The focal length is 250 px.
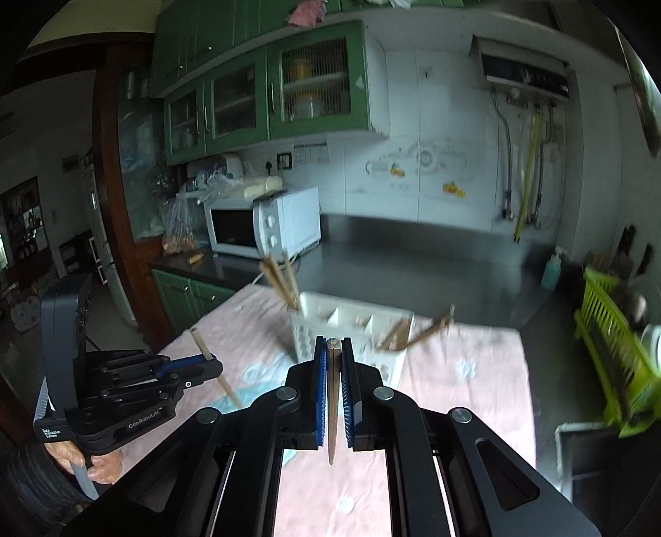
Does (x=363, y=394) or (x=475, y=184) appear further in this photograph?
(x=475, y=184)

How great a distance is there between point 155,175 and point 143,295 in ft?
2.271

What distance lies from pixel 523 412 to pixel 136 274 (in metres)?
1.602

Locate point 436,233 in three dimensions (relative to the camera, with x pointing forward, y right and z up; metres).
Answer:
(1.002, 0.456, 0.203)

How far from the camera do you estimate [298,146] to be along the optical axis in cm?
108.6

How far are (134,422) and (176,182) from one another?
5.166 ft

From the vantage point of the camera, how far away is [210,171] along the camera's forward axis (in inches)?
44.94

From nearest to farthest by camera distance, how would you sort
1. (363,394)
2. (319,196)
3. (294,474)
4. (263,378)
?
(363,394)
(294,474)
(263,378)
(319,196)

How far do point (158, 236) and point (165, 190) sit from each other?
0.300m

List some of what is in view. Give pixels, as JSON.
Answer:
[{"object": "cream utensil holder", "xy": [351, 326]}]

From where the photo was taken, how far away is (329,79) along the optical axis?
0.645 metres

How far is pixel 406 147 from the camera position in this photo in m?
0.907

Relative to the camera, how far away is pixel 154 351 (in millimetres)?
1373

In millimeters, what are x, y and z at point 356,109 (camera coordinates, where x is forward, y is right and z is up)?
(640, 81, 520)

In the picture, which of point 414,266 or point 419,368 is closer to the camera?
point 419,368

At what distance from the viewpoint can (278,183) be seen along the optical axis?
3.684 feet

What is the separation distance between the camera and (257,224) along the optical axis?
2.960 feet

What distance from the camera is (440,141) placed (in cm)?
83.6
